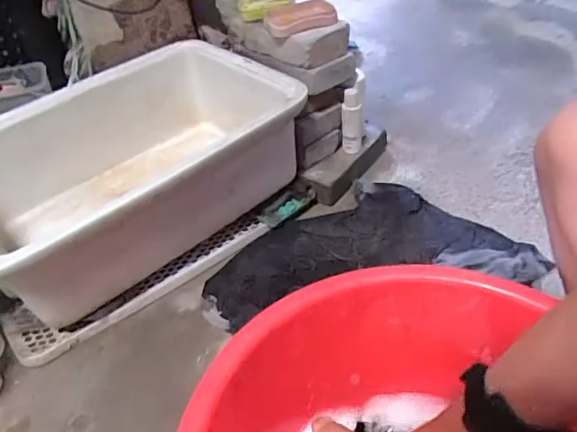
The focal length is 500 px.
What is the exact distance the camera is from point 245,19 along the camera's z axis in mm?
976

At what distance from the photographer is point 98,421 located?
68.4 centimetres

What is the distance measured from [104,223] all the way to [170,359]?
233mm

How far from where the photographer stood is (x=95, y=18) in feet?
3.264

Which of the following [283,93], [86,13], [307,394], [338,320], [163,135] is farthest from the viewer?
[163,135]

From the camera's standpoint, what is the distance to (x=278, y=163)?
92.6 centimetres

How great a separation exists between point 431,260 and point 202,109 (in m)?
0.578

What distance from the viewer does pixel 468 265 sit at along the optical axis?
32.92 inches

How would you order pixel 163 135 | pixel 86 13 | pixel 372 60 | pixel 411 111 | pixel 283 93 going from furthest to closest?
pixel 372 60
pixel 411 111
pixel 163 135
pixel 86 13
pixel 283 93

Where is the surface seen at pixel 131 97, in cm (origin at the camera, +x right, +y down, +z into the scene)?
(-31.2, -23.6, 100.2)

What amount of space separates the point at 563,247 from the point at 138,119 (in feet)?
2.829

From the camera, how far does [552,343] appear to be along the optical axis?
0.995 ft

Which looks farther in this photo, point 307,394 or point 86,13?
point 86,13

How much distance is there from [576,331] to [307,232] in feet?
2.142

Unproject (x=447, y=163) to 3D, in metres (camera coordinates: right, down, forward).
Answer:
(0.329, -0.109, 1.052)

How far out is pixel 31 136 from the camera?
929 mm

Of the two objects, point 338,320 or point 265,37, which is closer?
point 338,320

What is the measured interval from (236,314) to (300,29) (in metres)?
0.509

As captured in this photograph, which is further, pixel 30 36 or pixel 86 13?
pixel 30 36

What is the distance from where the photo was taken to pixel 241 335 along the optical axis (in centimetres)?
40.4

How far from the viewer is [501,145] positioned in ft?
3.552

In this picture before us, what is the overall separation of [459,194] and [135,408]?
690mm

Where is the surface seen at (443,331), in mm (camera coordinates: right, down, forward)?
(144, 107, 464)
